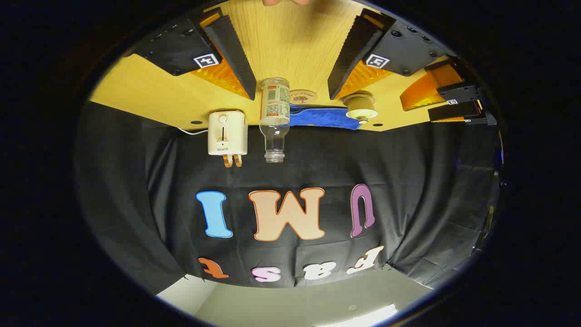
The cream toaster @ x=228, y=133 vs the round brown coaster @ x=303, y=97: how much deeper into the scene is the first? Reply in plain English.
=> About 2.5 inches.
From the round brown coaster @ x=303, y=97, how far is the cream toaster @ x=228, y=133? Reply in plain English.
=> Around 10.7 inches, point to point.
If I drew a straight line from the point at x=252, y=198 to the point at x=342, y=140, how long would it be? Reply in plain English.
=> 22.8 inches or so.
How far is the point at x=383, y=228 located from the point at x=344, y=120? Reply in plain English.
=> approx 34.0 inches
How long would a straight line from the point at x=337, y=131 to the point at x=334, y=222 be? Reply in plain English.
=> It's about 22.6 inches.
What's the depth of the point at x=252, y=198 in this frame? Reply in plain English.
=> I'd say 25.7 inches.
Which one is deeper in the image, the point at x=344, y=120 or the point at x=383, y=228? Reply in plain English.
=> I'd go with the point at x=383, y=228.
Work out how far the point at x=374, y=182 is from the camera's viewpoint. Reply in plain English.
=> 28.8 inches from the camera.
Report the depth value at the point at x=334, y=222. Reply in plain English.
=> Its depth is about 27.7 inches.
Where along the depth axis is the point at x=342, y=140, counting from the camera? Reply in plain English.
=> It's roughly 29.4 inches from the lens.
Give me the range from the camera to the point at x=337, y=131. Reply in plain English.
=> Somewhere near 30.0 inches.
